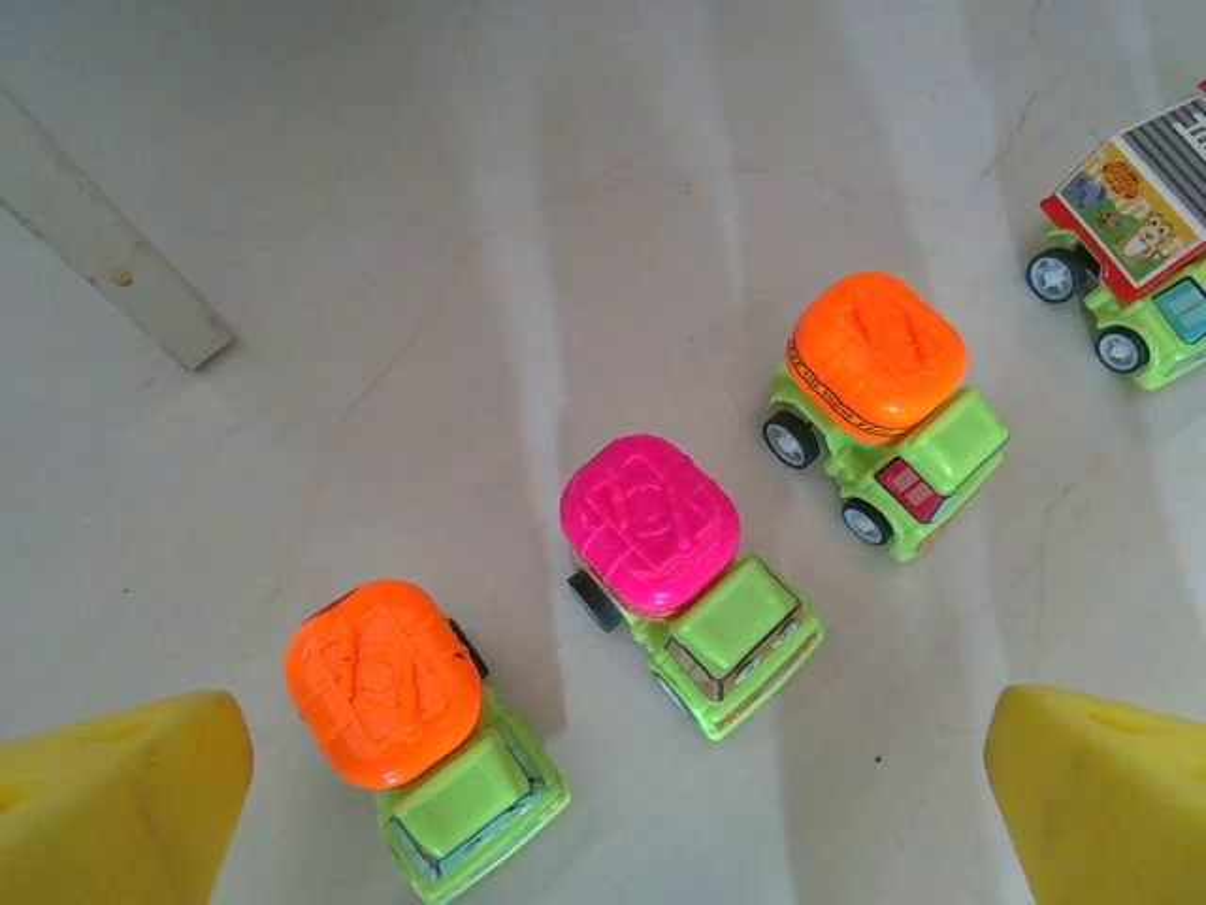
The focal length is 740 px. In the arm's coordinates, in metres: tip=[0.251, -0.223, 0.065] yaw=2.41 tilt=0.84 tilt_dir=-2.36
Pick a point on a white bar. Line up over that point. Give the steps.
White bar: pixel (114, 246)
Going straight down, the gripper lands at: (600, 736)
Gap right in the picture ≈ -0.084 m
Gap up in the picture ≈ 0.077 m
Picture right, in the arm's axes = (cos(yaw), sin(yaw)) = (cos(2.41), sin(2.41)) = (-0.744, 0.668)
Picture up, in the arm's axes = (-sin(yaw), cos(yaw)) = (-0.668, -0.744)
Move = gap right × picture right + gap up × picture up = -0.084 × (-0.744, 0.668) + 0.077 × (-0.668, -0.744) = (0.011, -0.113) m
Goal = tip + move = (0.251, -0.223) + (0.011, -0.113) = (0.262, -0.336) m
Length of the move = √(0.011² + (-0.113)²) = 0.114 m
Already lined up (within 0.02 m)? 0.114 ≥ 0.02, so no
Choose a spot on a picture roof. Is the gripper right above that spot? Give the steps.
Picture roof: pixel (1139, 227)
Going straight down, the gripper lands at: (600, 736)
Gap right in the picture ≈ 0.111 m
Gap up in the picture ≈ 0.096 m
Picture right, in the arm's axes = (cos(yaw), sin(yaw)) = (cos(2.41), sin(2.41)) = (-0.744, 0.668)
Picture up, in the arm's axes = (-sin(yaw), cos(yaw)) = (-0.668, -0.744)
Move = gap right × picture right + gap up × picture up = 0.111 × (-0.744, 0.668) + 0.096 × (-0.668, -0.744) = (-0.147, 0.003) m
Goal = tip + move = (0.251, -0.223) + (-0.147, 0.003) = (0.104, -0.220) m
Length of the move = √((-0.147)² + 0.003²) = 0.147 m
Lined up (within 0.02 m)? 0.147 ≥ 0.02, so no
